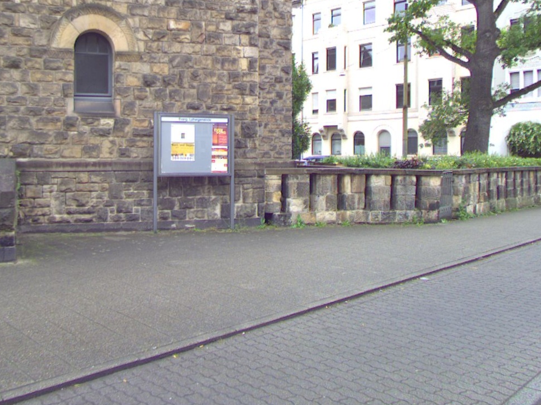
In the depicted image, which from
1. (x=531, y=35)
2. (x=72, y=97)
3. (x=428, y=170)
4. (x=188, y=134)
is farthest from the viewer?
(x=531, y=35)

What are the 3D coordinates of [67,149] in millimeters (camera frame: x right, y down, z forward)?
(-3396, -840, 8880)

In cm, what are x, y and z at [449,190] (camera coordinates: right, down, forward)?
(392, -29, 1303)

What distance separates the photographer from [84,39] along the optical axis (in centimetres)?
914

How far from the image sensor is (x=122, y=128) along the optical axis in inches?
361

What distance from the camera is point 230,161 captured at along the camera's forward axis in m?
9.75

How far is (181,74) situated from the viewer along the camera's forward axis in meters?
9.58

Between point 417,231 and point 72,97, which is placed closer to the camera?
point 72,97

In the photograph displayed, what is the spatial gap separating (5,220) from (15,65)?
10.4 feet

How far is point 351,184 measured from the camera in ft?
36.7

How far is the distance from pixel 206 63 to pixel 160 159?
1975 millimetres

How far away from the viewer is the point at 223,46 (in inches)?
390

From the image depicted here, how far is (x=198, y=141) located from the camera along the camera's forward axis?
9497 millimetres

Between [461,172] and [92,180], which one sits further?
[461,172]

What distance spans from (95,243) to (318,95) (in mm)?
45124

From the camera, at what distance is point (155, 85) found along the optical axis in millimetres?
9438

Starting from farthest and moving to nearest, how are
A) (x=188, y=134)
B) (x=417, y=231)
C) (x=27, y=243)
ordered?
(x=417, y=231) > (x=188, y=134) > (x=27, y=243)

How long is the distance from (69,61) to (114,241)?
120 inches

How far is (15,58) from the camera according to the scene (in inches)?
329

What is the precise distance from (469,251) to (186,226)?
449 cm

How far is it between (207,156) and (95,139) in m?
1.95

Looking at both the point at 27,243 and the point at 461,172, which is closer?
the point at 27,243

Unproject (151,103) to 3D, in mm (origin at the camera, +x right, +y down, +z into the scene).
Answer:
(-2073, -1665, 9417)
